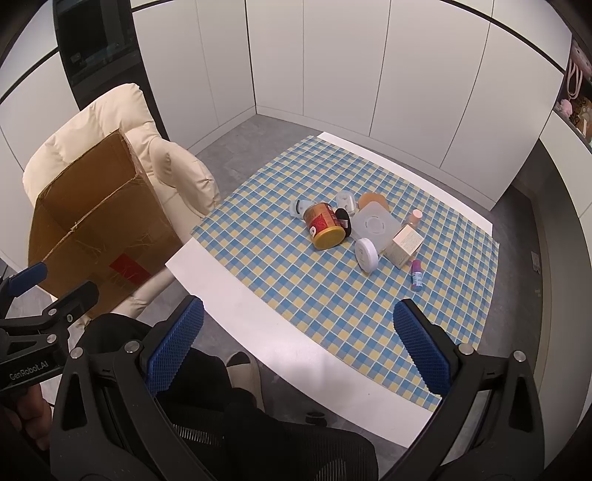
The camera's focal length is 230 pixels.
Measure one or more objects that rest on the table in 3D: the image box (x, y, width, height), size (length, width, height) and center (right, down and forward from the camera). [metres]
- white round container: [354, 238, 25, 36], [0.050, 0.020, 0.056], [0.112, 0.029, 0.357] m
- beige box: [383, 225, 41, 44], [0.054, 0.044, 0.051], [0.186, 0.016, 0.367] m
- red canister: [304, 203, 42, 47], [0.063, 0.053, 0.055], [0.046, -0.021, 0.390] m

